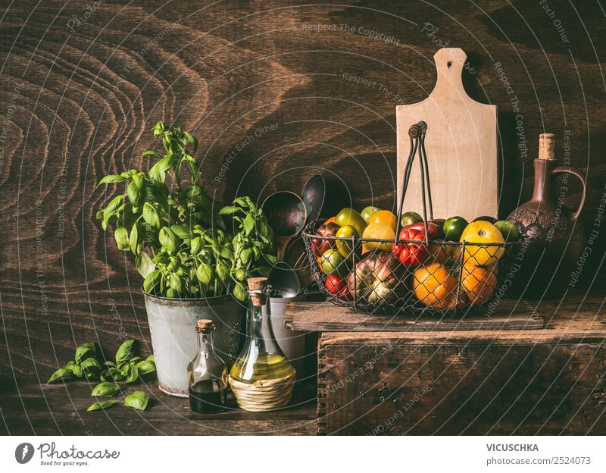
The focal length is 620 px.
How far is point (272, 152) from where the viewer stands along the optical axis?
43.7 inches

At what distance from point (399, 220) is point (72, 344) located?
0.69 meters

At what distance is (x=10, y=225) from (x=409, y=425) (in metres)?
0.79

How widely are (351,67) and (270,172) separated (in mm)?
234

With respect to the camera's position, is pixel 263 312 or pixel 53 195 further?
pixel 53 195

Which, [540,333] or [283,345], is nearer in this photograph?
[540,333]

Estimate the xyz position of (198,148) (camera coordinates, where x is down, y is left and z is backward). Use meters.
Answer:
(-0.16, 0.19, -1.11)

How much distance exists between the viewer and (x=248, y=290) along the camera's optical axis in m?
0.94

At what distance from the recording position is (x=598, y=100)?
3.55 ft

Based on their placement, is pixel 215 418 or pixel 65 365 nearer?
pixel 215 418

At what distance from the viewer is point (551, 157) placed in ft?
3.26

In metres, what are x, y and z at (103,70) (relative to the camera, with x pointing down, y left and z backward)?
(-0.30, 0.36, -1.10)

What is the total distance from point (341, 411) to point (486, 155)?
52 cm

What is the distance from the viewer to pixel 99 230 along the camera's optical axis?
1.13 meters

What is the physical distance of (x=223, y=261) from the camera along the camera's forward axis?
3.19ft

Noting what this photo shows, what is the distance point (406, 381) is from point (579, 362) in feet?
0.75

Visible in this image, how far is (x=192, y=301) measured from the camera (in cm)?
96

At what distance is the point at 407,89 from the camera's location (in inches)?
42.7

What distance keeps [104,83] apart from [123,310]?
1.36 ft

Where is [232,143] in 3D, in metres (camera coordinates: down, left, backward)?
(-0.17, 0.13, -1.11)

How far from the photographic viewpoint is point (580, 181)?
109 centimetres
